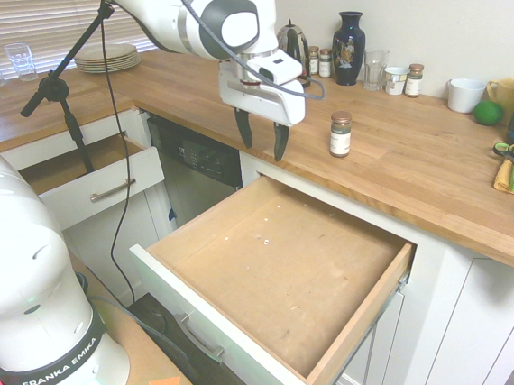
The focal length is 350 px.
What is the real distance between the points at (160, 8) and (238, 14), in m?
0.127
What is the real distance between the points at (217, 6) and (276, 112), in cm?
21.0
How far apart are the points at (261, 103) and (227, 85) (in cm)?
9.3
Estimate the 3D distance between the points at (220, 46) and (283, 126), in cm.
20.7
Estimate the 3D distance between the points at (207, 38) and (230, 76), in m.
0.184
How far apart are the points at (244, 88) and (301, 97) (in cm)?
12.2
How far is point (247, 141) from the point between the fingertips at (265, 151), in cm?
4.6
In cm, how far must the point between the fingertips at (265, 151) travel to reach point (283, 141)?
7.0
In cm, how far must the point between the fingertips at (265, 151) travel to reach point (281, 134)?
8.6
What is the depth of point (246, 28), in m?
0.518
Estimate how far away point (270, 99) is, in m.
0.632
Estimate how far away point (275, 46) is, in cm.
60.2
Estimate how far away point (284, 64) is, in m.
0.595
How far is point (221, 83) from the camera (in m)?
0.703
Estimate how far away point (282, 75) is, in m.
0.577
